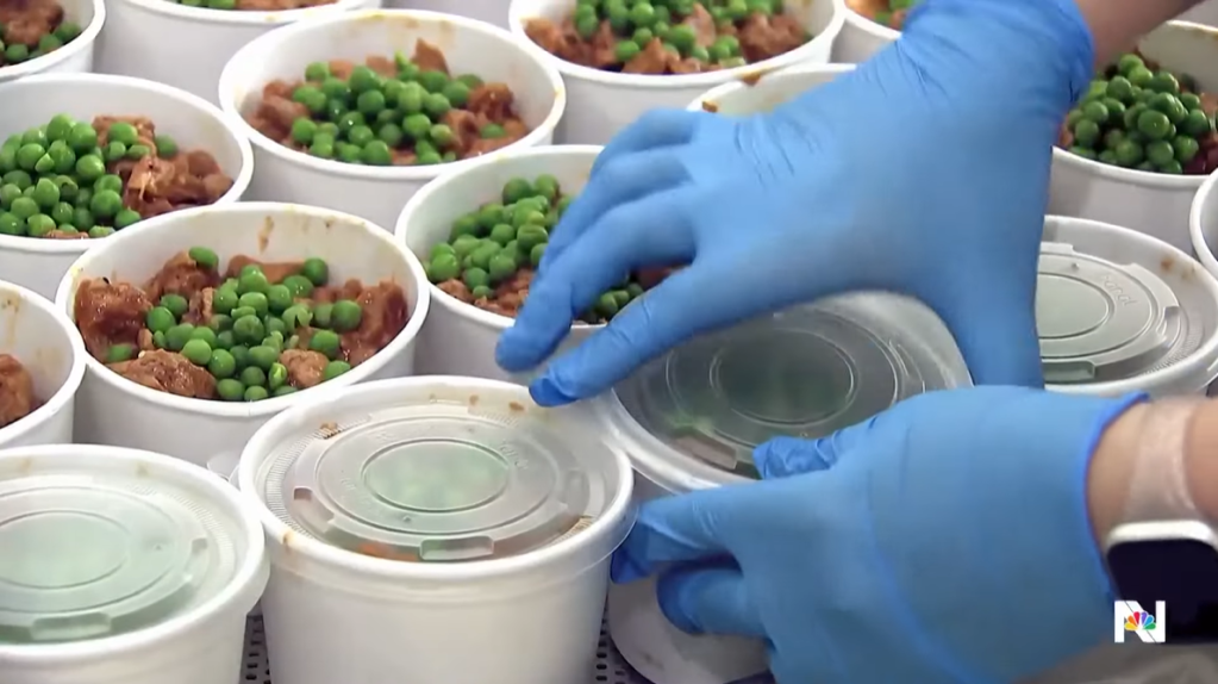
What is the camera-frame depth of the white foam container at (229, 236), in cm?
125.5
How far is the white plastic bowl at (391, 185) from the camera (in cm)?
137.8
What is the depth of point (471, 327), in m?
1.296
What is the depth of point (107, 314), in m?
1.241
